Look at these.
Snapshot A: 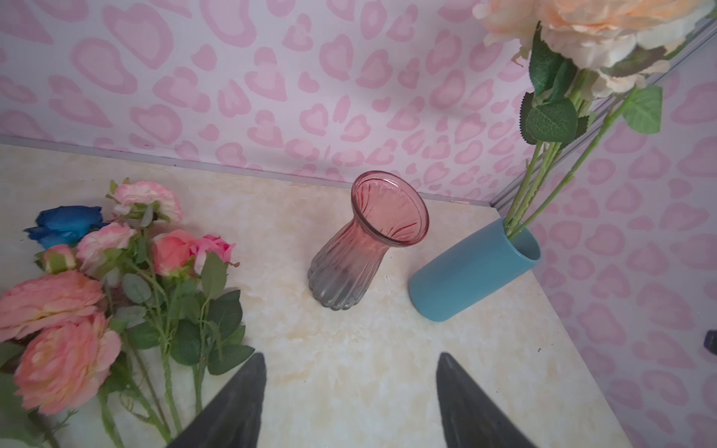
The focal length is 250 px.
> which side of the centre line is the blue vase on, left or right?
right
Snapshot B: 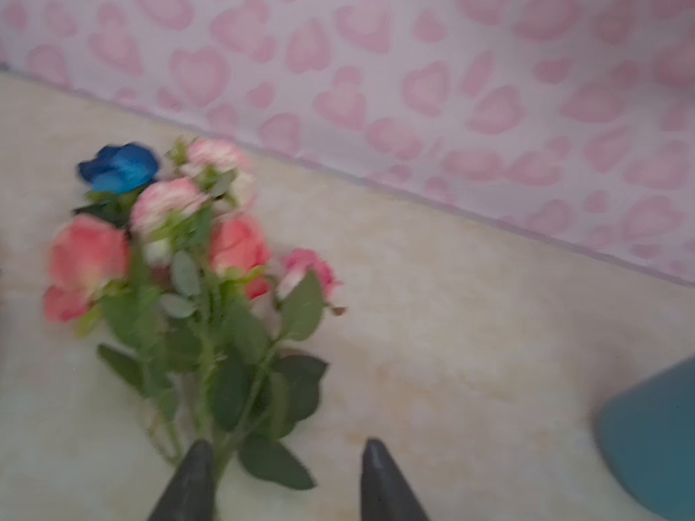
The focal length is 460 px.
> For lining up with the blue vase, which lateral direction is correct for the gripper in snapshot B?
right
